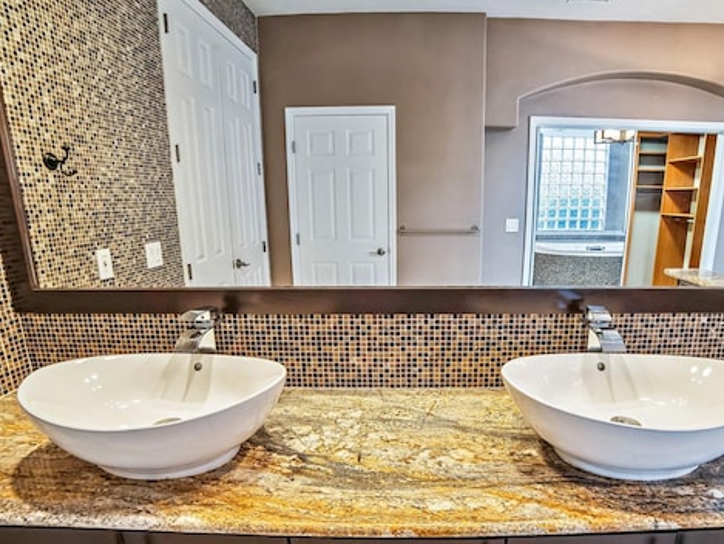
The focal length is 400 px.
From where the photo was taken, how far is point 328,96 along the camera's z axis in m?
1.28

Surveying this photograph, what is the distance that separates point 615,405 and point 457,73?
1.09 metres

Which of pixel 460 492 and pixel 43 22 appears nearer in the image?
pixel 460 492

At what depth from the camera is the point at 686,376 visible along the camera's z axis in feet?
3.14

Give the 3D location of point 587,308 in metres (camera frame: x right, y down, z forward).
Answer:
(0.67, 0.11, 1.09)

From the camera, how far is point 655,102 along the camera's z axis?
111 centimetres

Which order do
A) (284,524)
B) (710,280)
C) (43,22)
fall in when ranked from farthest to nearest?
(43,22) → (710,280) → (284,524)

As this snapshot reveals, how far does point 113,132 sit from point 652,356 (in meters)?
1.74

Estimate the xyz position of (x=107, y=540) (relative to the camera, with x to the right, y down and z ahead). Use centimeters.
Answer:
(-48, 52, 82)

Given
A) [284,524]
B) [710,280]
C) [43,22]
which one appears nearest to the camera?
[284,524]

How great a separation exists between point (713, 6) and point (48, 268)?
83.9 inches

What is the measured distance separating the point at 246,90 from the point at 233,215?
392 mm

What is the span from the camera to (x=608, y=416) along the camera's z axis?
99 centimetres

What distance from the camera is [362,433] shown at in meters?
1.02

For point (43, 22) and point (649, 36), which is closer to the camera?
point (649, 36)

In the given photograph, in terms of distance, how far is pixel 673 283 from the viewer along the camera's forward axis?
1109 mm

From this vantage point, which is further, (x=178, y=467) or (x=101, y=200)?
(x=101, y=200)

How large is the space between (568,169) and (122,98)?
1.41 m

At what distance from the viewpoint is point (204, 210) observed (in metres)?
1.38

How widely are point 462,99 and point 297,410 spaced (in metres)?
1.07

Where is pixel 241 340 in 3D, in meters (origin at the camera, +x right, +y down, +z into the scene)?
(-0.37, 0.22, 1.31)

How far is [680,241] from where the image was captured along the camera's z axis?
1.12 meters

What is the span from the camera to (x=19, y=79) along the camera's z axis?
1.30 metres
